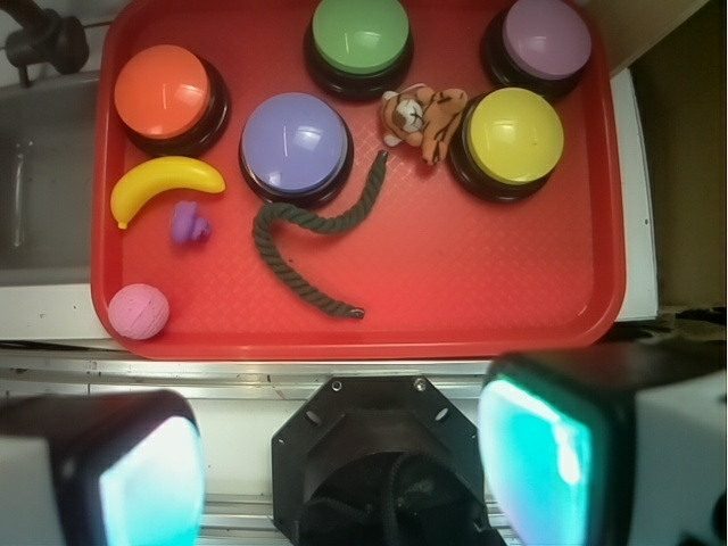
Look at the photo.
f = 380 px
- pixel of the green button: (360, 35)
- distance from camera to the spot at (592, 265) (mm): 299
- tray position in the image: (512, 307)
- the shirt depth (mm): shirt not visible
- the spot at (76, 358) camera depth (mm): 283
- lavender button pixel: (296, 141)
